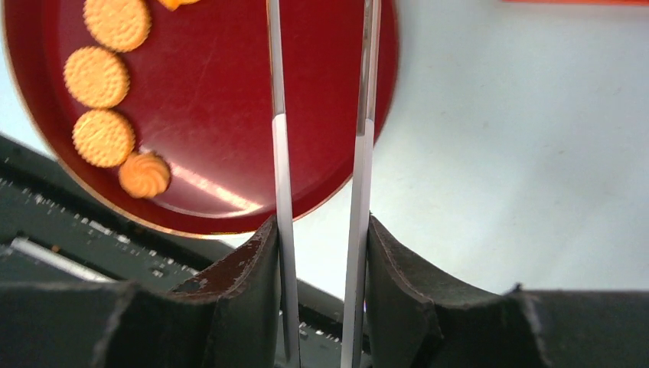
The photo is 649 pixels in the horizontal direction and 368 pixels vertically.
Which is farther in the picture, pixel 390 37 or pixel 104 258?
pixel 104 258

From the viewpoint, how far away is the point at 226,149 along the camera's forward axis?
0.949 feet

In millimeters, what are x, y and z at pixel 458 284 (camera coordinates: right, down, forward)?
(30, 23, 76)

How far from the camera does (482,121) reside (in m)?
0.287

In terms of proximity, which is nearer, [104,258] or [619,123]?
[619,123]

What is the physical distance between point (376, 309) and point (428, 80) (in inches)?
9.04

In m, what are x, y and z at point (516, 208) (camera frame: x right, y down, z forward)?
(0.176, 0.022, 0.305)

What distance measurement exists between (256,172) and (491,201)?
0.216 metres

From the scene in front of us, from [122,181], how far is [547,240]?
0.392m

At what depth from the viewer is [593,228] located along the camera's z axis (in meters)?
0.309

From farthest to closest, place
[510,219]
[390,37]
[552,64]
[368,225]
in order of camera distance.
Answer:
[510,219] → [552,64] → [390,37] → [368,225]

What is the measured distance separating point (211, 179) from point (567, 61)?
32.3cm

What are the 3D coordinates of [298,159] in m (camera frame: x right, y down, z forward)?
(-0.026, -0.021, 0.291)

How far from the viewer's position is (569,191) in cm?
30.1

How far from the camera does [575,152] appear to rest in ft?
0.960

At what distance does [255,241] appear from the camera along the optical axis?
0.109 m

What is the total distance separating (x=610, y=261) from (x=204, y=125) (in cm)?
40.1

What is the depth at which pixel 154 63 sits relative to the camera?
272mm

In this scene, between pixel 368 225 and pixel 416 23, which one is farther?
pixel 416 23

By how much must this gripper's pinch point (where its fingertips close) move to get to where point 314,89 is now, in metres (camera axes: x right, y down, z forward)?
(-0.009, -0.096, 0.128)

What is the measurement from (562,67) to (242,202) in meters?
0.301

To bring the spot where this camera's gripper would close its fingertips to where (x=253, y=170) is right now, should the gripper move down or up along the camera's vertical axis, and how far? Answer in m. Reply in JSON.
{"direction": "up", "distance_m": 0.029}

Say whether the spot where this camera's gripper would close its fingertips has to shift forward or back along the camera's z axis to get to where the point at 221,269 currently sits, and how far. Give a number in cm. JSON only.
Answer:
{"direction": "back", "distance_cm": 6.3}

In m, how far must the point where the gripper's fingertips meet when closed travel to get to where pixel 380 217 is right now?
0.167

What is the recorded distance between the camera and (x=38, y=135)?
0.864ft

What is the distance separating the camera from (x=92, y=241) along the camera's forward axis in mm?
312

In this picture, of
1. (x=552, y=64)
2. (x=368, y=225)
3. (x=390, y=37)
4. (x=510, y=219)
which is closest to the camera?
(x=368, y=225)
